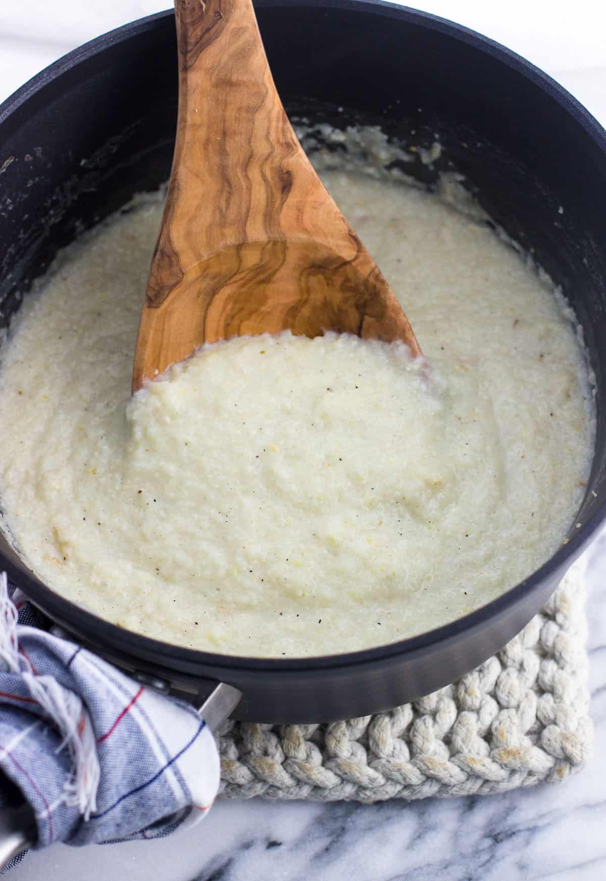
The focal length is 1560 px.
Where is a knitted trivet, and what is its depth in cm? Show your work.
Position in the image: (440, 728)
Opposite edges: (226, 794), (586, 681)
Apparent size = √((586 - 226)² + (794 - 681)²) = 377 px
Real size ≈ 14.5 cm
Depth = focal length · real size / apparent size = 1560 · 14.5 / 377 = 60.0 cm
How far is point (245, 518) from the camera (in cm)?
60.7
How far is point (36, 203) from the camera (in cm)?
67.2
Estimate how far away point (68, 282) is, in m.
0.702
